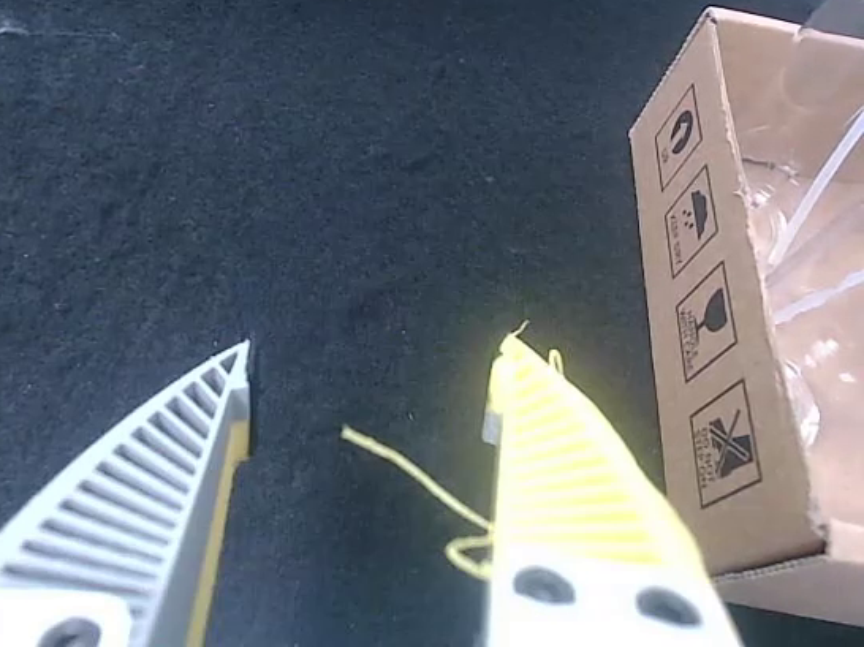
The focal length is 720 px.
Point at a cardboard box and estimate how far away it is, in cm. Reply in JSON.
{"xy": [774, 511], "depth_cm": 13.5}
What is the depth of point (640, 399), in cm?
19.1
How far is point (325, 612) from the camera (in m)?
0.154
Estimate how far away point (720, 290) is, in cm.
17.1
